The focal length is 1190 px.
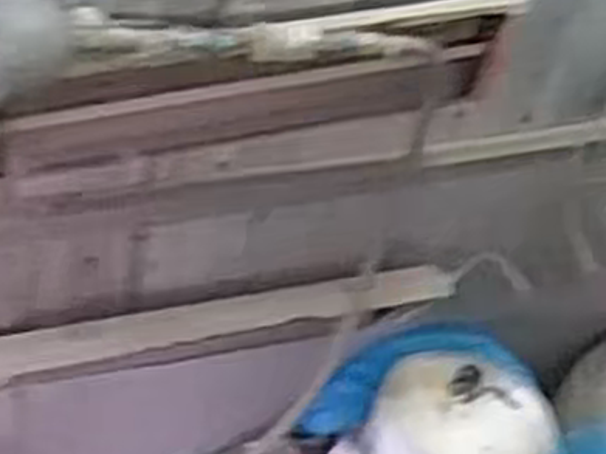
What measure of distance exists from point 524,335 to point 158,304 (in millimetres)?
679

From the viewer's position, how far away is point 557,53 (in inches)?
58.51

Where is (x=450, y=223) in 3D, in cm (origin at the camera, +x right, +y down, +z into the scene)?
(19.3, -0.3, 161.6)

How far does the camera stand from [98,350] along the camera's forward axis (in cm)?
134.9

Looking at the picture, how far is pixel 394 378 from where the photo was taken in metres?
1.703

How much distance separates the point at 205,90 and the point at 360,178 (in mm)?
305

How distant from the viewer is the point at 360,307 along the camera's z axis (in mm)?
1504

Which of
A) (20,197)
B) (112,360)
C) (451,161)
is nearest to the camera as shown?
(20,197)

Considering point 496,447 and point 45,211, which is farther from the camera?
point 496,447

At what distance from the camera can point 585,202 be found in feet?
5.420

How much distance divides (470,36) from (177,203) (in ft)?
1.210

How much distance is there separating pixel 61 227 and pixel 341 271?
39.5 centimetres

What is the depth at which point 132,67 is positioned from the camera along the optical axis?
1.129m

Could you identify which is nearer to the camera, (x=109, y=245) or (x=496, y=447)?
(x=109, y=245)

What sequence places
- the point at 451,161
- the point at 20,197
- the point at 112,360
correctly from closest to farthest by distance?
the point at 20,197 → the point at 112,360 → the point at 451,161

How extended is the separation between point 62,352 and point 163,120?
297mm

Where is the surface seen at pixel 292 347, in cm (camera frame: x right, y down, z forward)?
(-1.5, 15.8, 155.2)

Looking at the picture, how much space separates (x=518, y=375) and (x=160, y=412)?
0.516 m

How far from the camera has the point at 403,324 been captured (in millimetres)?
1715

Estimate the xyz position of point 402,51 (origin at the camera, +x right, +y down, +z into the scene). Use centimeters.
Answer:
(10.0, -18.0, 125.6)

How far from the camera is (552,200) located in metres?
1.630

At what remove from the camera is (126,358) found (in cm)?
140.3
